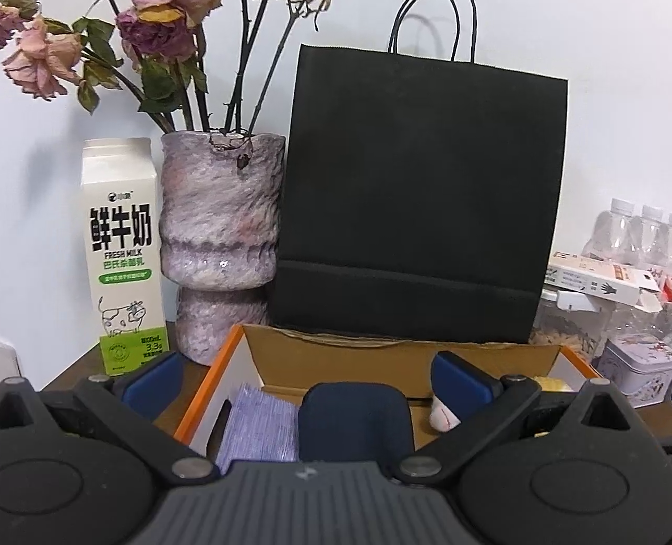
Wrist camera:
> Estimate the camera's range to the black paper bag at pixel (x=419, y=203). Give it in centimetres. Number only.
33.0
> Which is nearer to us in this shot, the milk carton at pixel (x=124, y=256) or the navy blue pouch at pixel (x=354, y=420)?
navy blue pouch
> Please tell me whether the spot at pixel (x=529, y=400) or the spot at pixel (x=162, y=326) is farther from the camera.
spot at pixel (x=162, y=326)
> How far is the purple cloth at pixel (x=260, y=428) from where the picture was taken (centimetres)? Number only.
24.4
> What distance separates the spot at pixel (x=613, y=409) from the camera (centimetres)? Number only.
7.5
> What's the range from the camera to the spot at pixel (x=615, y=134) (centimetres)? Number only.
38.7
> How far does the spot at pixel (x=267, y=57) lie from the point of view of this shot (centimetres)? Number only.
39.7
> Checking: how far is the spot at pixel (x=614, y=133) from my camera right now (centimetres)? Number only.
38.7
